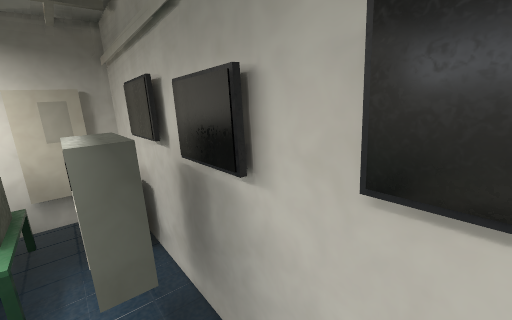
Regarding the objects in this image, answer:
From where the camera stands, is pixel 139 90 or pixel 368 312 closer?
pixel 368 312

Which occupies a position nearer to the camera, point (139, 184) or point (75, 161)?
point (75, 161)

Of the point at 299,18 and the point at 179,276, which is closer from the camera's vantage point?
the point at 299,18

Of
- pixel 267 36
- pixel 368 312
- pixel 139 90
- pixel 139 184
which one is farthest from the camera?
pixel 139 90

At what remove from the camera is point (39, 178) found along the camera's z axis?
4384 mm

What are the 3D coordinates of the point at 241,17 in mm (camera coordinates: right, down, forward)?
(-84, -822, 1460)

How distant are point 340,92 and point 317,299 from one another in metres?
1.099

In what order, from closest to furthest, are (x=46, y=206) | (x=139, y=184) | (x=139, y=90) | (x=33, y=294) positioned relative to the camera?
(x=139, y=184)
(x=139, y=90)
(x=33, y=294)
(x=46, y=206)

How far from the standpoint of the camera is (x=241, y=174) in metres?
1.525

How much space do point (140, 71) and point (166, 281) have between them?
2649mm

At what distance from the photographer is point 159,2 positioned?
2.088 meters

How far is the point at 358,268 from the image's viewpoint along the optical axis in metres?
1.139

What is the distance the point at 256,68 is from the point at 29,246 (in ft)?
15.590

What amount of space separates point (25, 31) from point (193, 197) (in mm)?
4297

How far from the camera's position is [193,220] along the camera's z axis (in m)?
2.678

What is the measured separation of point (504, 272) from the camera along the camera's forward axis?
0.739m

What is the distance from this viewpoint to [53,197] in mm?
4542

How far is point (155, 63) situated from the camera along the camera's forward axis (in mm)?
2717

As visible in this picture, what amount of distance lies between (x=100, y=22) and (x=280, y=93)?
4.868 m

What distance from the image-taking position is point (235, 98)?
56.01 inches

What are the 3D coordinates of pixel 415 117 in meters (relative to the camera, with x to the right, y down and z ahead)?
(0.447, -0.119, 0.709)

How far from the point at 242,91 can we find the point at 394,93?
1001 millimetres

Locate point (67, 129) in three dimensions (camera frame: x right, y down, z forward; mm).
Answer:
(-3362, -544, 4517)
